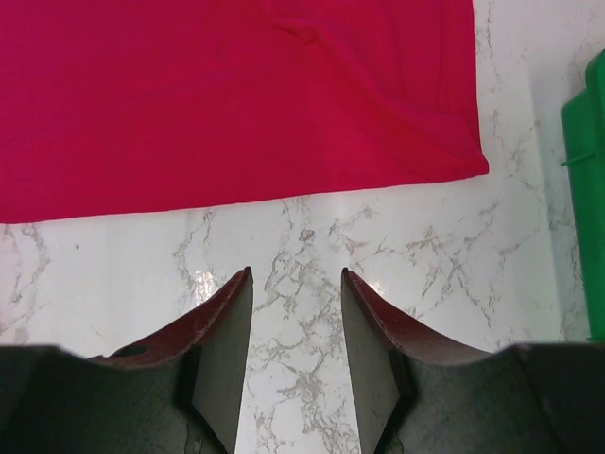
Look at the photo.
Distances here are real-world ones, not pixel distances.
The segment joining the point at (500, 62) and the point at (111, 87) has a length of 12.4 inches.
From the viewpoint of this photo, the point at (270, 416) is 10.9 inches away.
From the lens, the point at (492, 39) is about 11.3 inches away.
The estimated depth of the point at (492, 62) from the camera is 11.3 inches.
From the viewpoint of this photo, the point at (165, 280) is 11.5 inches away.
